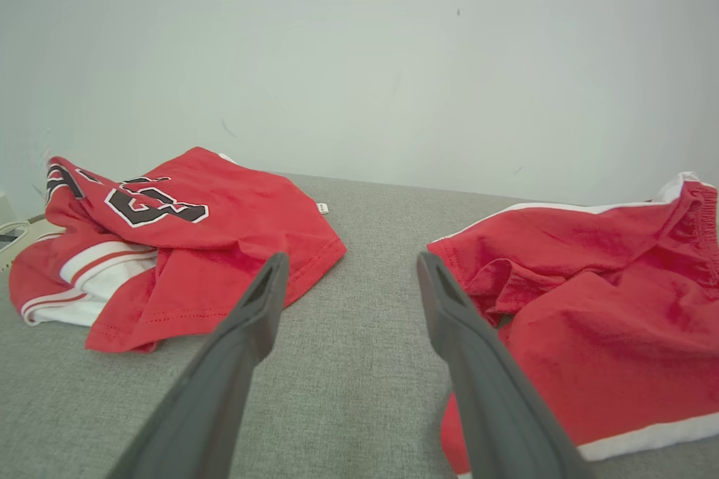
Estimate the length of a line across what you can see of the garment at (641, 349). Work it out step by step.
Physical span ~ 16.0 cm
Edges: (564, 205), (689, 439)
Apparent span = sqrt((689 - 564)**2 + (439 - 205)**2) = 265 px
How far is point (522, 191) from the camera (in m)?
0.616
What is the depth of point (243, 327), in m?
0.076
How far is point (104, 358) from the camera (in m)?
0.185
